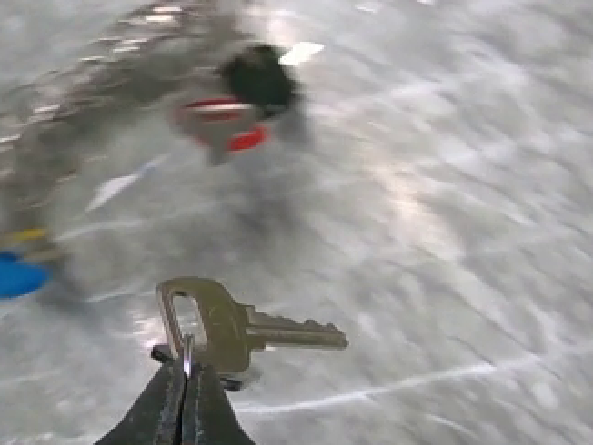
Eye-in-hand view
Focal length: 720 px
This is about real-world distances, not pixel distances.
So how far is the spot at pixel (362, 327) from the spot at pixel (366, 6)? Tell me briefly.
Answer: It comes to 12.3 cm.
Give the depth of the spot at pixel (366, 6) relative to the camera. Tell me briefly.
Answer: Approximately 28.6 cm.
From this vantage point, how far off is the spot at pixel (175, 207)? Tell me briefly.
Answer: 28.1 cm from the camera.
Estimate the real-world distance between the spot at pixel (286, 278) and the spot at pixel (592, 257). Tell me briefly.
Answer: Close to 10.5 cm.
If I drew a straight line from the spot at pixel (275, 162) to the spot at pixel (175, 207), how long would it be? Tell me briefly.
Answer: 4.3 cm
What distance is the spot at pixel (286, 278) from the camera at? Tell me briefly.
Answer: About 26.8 cm from the camera.
